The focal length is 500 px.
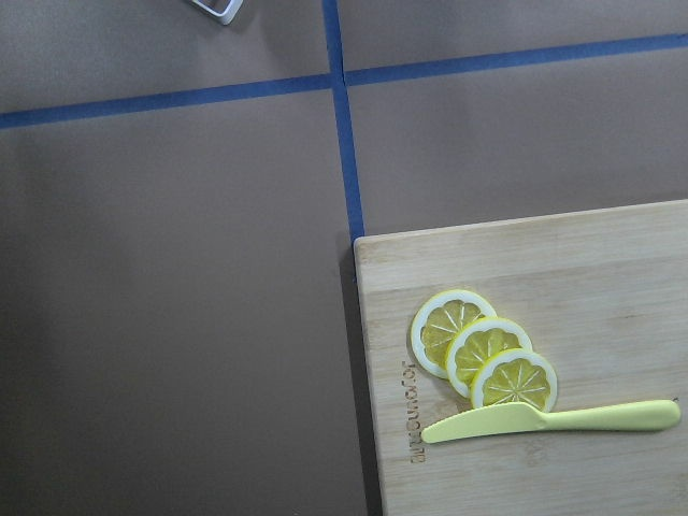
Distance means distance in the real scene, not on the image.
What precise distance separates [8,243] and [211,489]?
8.50 inches

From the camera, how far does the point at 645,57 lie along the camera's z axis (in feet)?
1.121

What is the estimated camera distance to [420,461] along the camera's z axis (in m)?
0.337

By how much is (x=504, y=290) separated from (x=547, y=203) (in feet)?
0.227

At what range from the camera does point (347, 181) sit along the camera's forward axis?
33.9 centimetres

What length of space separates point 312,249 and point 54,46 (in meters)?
0.216

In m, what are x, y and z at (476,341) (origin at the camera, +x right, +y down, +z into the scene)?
(0.086, 0.052, 0.325)

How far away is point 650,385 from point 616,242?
10.1cm

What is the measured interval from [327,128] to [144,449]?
9.94 inches

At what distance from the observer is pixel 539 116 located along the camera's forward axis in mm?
342

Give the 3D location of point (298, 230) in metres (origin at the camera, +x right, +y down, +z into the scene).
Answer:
(-0.031, -0.021, 0.340)

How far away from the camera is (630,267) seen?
1.094 ft

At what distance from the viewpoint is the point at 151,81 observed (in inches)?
13.05

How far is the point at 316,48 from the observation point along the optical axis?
0.334 meters

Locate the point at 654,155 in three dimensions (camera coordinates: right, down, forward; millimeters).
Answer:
(214, -73, 345)

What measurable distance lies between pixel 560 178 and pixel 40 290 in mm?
361

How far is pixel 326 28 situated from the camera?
0.334 metres

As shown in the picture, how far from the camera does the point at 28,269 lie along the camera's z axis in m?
0.334
